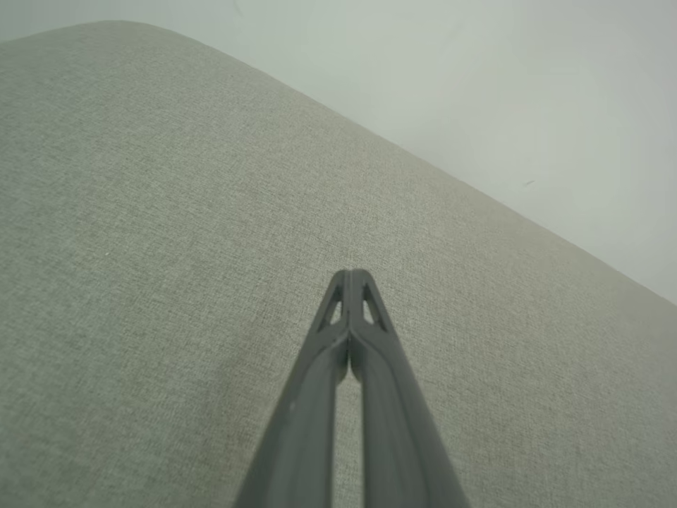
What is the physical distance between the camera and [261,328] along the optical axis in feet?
0.584

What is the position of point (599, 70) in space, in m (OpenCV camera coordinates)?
(0.386, -0.270, 0.479)

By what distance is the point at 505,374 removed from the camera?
0.224m

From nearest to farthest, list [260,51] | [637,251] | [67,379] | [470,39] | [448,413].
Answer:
[67,379]
[448,413]
[470,39]
[260,51]
[637,251]

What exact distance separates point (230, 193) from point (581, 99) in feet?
1.847

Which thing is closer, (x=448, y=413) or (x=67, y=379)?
(x=67, y=379)

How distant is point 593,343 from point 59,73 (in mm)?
480

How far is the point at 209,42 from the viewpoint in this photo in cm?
53.1

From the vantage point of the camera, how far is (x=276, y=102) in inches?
13.46

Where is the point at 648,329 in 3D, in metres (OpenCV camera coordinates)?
(0.347, 0.085, 0.370)

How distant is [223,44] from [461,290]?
528 mm

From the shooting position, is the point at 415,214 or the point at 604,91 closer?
the point at 415,214

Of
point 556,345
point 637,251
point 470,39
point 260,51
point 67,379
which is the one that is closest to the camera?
point 67,379

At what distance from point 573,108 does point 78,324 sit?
25.95 inches

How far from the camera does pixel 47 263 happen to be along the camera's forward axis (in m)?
0.156

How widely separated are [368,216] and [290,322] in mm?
116

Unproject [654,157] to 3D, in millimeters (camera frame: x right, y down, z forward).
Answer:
(529, -161, 544)

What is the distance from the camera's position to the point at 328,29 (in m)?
0.500

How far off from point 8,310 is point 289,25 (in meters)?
0.521

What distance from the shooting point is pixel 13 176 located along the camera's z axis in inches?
6.86

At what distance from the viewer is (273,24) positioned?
0.505m

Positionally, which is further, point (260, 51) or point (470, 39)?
point (260, 51)

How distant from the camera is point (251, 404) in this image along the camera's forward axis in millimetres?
157
